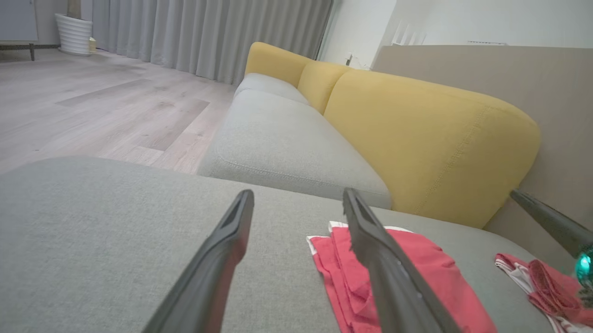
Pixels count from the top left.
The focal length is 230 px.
Prompt: How far would I have to move to get from the point at (474, 173) to the point at (439, 68) in a straight line? Use m.
Response: 0.748 m

Prompt: Are the camera and the point at (458, 46) separated by more than 0.45 m?
Response: yep

Prompt: Out of the point at (243, 303) and the point at (474, 173), which one is the farther away?
Response: the point at (474, 173)

Prompt: Pick the nearer of the point at (108, 57) and the point at (439, 68).
Response: the point at (439, 68)

Prompt: Which sits closer to the camera, the point at (488, 318) or the point at (367, 44), in this frame?
Response: the point at (488, 318)

Prompt: how far between the point at (458, 46) and the point at (367, 44)
Use m.
Response: 0.997 m

